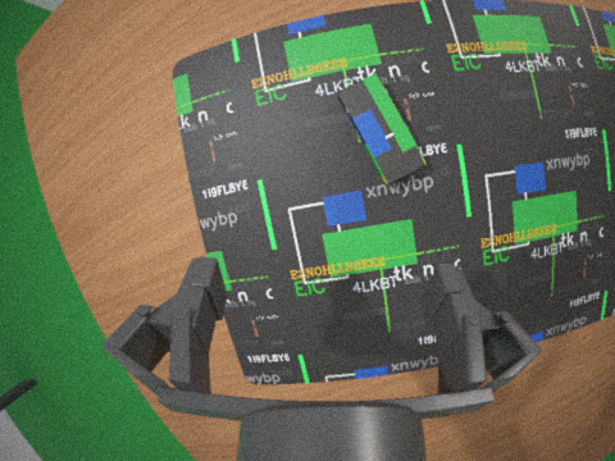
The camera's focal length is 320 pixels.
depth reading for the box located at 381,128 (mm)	199
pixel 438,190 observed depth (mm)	222
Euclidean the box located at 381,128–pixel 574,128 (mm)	178
